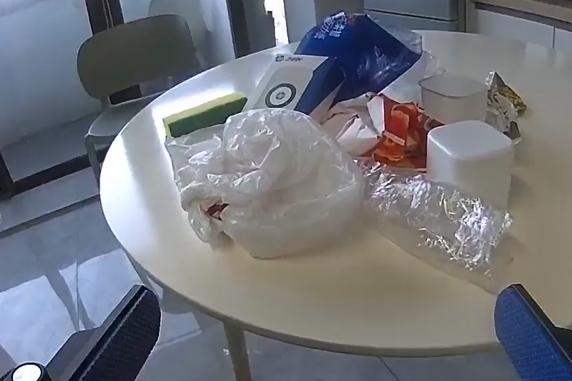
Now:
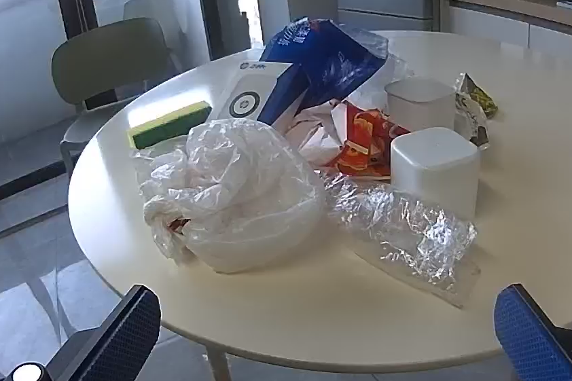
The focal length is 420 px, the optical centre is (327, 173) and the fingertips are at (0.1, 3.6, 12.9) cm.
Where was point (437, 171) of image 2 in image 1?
[473, 161]
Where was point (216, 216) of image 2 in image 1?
[255, 202]
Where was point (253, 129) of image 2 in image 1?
[291, 118]
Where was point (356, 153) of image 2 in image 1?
[393, 143]
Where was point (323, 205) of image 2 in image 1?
[361, 193]
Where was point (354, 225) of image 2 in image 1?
[392, 212]
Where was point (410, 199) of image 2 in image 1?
[447, 188]
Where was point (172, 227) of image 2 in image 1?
[210, 211]
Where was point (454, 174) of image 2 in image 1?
[489, 164]
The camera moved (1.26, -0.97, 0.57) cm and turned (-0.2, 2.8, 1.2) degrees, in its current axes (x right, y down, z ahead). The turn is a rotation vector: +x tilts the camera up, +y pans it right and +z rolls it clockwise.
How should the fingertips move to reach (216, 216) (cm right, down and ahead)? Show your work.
In image 1: (255, 202)
Lens distortion: too large to triangulate
Depth ~ 27.5 cm
Right of the camera ~ -7.5 cm
Down from the camera ~ 2.9 cm
From the fingertips = (right, down, depth) - fingertips = (-7.5, 2.9, 27.5) - (0.1, 3.6, 12.9) = (-7.6, -0.7, 14.6) cm
Between the fingers? no
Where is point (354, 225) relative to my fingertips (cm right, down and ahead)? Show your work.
In image 1: (392, 212)
Lens distortion: small
With the camera's turn undone = (392, 212) rotated by (0.2, -2.8, -1.2) degrees = (372, 209)
Shift in x = 372 - 354 = 18 px
Pixels from centre = 372 - 327 = 45 px
Depth = (focal length * move right - pixels from centre * move ahead) / shift = (420 * 1.26 - 45 * 0.57) / 18 = (529.2 - 25.65) / 18 = 503.55 / 18 = 28.0 cm
Right of the camera = (x - centre x) * depth / focal length = (354 - 327) * 28.0 / 420 = 1.8 cm
Down from the camera = (y - centre y) * depth / focal length = (225 - 173) * 28.0 / 420 = 3.5 cm
From the fingertips = (right, down, depth) - fingertips = (1.8, 3.5, 28.0) - (0.1, 3.6, 12.9) = (1.7, -0.1, 15.1) cm
Between the fingers? no
